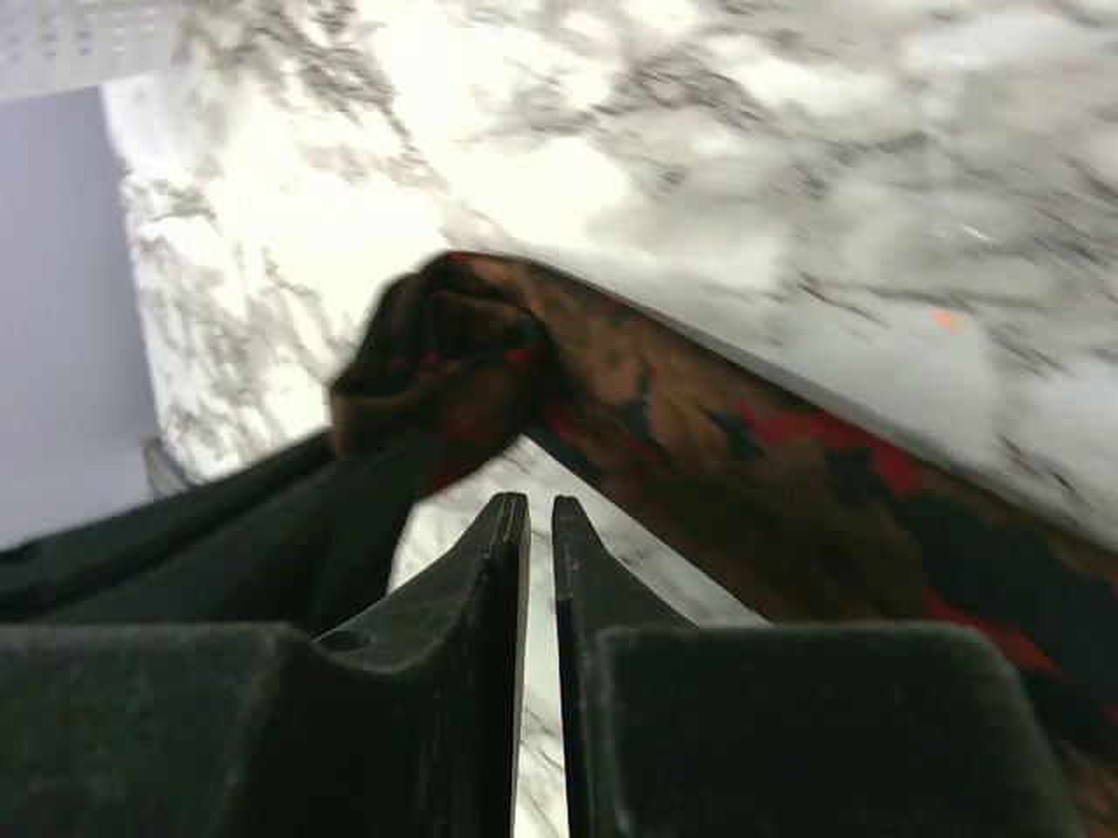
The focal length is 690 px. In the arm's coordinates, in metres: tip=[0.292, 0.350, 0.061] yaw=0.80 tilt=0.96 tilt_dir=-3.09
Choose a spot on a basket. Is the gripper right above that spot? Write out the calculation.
Basket: at (60, 44)
Spot straight below the gripper: (648, 472)
Error right in the picture ≈ -0.269 m
Error up in the picture ≈ 0.139 m
Picture right, in the arm's axes = (cos(yaw), sin(yaw)) = (cos(0.80), sin(0.80)) = (0.697, 0.717)
Picture up, in the arm's axes = (-sin(yaw), cos(yaw)) = (-0.717, 0.697)
Move = error right · picture right + error up · picture up = -0.269 · (0.697, 0.717) + 0.139 · (-0.717, 0.697) = (-0.287, -0.096) m
Target = tip + move = (0.292, 0.350) + (-0.287, -0.096) = (0.005, 0.254) m
Distance to move = √((-0.287)² + (-0.096)²) = 0.303 m
Lined up (within 0.02 m)? 0.303 ≥ 0.02, so no
